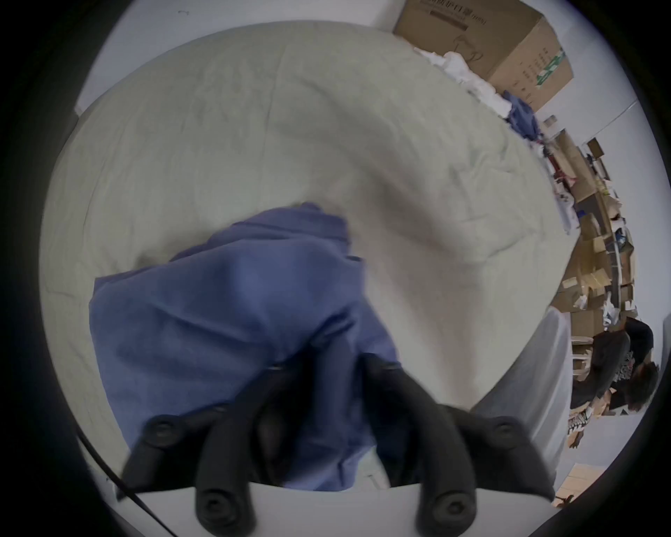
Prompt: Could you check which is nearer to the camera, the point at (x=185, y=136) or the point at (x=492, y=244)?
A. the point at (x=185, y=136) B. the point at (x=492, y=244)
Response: A

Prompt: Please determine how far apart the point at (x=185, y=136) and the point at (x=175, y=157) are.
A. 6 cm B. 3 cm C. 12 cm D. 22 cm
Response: B

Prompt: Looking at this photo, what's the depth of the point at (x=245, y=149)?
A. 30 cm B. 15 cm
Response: B

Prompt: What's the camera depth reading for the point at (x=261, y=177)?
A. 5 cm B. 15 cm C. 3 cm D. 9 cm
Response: B

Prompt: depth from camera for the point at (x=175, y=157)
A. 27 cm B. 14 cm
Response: B

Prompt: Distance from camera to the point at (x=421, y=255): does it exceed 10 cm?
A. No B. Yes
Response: B

